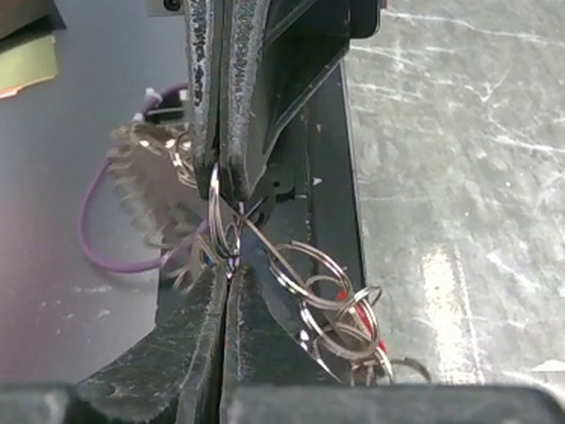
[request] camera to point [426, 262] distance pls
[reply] 17.6 in, roughly.
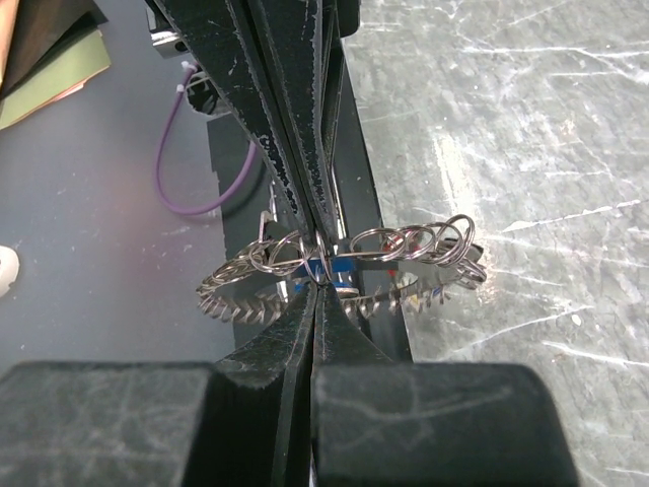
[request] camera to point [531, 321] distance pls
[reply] 12.7 in, roughly.
